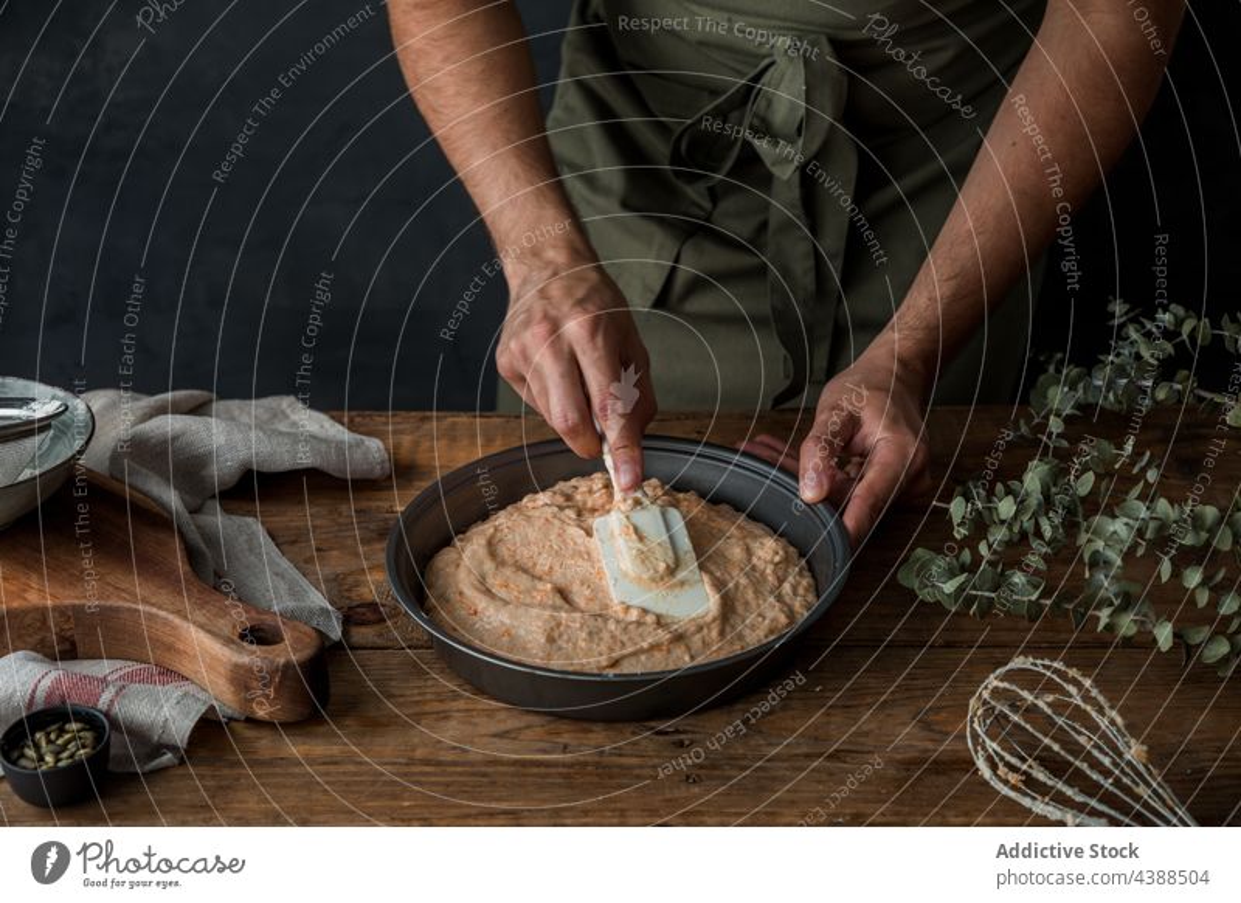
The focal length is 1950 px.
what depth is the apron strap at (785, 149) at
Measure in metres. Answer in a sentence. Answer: The estimated depth of the apron strap at (785, 149) from the camera is 1.282 m.
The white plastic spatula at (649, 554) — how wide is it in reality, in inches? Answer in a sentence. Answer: Side to side, the width of the white plastic spatula at (649, 554) is about 2.0 in.
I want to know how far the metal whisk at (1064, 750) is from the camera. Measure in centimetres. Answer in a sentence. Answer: Measured from the camera, the metal whisk at (1064, 750) is 99.9 cm away.
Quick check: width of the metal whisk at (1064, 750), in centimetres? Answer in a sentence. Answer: The true width of the metal whisk at (1064, 750) is 6.9 cm.
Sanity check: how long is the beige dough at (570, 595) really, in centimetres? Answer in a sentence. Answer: In the real world, the longest dimension of the beige dough at (570, 595) is about 21.2 cm.
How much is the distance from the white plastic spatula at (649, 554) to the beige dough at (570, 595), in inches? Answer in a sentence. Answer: The 3D distance between the white plastic spatula at (649, 554) and the beige dough at (570, 595) comes to 1.9 in.
